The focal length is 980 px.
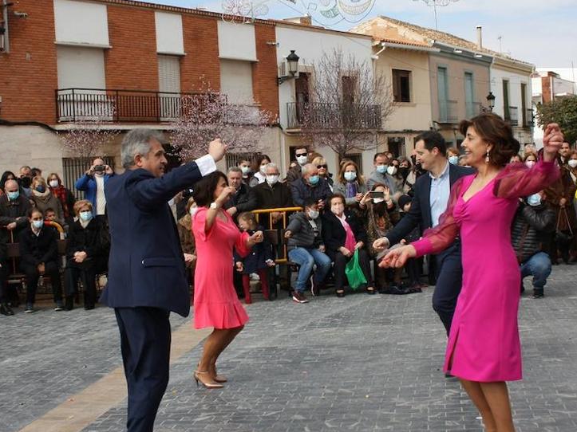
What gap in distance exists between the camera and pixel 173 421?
21.7ft

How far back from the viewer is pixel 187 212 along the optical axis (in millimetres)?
12997

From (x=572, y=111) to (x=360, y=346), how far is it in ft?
151

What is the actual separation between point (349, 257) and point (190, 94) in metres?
18.3

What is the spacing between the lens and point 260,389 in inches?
294

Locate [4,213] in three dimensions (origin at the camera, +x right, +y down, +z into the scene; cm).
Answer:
(-394, -4, 1341)

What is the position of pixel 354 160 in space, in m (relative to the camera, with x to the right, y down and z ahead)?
(2.55, -2.14, 37.88)

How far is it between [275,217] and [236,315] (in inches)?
249

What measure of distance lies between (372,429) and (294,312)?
18.8 ft

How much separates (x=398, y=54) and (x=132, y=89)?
14744 mm

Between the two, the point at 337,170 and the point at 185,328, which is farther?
the point at 337,170

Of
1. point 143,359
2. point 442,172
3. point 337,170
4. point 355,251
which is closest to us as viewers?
point 143,359

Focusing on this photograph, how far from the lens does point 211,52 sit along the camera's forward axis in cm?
3171

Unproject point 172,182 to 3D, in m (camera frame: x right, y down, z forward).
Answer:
(-0.61, -0.17, 5.11)

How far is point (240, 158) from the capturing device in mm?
32093

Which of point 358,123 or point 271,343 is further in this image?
point 358,123

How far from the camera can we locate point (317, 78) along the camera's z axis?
117ft

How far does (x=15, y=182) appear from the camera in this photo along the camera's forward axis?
13.5 metres

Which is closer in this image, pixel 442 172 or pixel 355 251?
pixel 442 172

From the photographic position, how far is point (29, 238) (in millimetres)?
13023

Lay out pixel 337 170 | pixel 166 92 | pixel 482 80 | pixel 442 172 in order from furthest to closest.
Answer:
pixel 482 80 > pixel 337 170 > pixel 166 92 > pixel 442 172

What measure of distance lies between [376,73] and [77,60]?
1440 centimetres

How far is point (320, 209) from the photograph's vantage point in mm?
13480
